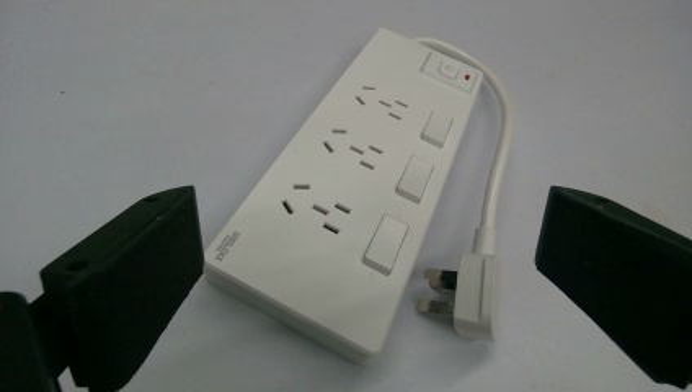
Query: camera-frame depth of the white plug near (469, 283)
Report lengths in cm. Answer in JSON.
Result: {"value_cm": 15.8}
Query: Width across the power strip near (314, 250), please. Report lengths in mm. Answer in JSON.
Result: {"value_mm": 85}
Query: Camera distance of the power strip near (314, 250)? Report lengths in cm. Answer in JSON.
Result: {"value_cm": 16.2}
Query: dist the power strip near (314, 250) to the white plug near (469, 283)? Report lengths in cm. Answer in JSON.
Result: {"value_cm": 7.1}
